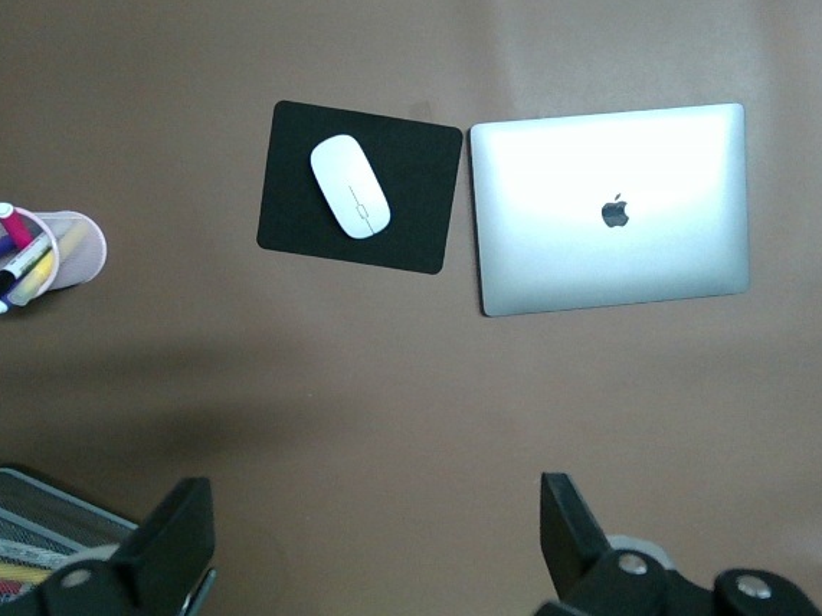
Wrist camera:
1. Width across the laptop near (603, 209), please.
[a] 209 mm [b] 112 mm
a
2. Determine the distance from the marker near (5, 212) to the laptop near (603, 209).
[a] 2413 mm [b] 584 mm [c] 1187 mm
b
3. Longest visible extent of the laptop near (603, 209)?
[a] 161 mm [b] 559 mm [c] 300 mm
c
